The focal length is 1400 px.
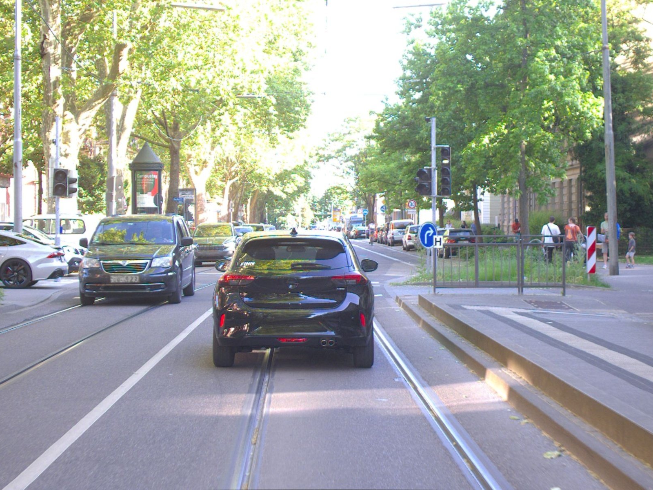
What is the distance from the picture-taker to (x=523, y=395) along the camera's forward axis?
1143cm

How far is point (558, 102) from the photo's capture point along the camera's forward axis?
50.2m

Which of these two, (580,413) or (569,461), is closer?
(569,461)

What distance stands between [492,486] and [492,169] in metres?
43.6

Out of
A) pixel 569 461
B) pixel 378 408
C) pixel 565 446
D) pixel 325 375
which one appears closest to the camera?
pixel 569 461

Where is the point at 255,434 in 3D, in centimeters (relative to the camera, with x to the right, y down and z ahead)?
(-52, 137, 1022)

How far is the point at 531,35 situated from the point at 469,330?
3279cm

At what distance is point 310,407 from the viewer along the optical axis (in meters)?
11.7

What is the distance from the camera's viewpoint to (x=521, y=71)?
171 ft

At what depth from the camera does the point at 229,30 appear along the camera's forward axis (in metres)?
44.5

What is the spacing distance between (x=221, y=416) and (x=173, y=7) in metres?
38.2

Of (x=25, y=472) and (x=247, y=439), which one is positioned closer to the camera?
(x=25, y=472)

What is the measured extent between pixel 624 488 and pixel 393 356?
8350 millimetres

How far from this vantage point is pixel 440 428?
34.3ft

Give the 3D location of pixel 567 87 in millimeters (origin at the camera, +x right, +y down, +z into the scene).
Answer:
(8121, -5239, 47082)

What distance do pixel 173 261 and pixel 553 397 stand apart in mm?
16457

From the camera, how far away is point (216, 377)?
540 inches

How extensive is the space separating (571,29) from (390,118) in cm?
2884

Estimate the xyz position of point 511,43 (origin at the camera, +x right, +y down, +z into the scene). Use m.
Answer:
(6.74, -7.24, 50.76)

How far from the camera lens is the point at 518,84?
5036cm

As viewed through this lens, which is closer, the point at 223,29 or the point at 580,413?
the point at 580,413

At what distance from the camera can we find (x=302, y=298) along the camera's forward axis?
1382 cm

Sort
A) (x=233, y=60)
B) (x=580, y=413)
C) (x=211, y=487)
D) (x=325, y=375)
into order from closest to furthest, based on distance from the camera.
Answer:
1. (x=211, y=487)
2. (x=580, y=413)
3. (x=325, y=375)
4. (x=233, y=60)
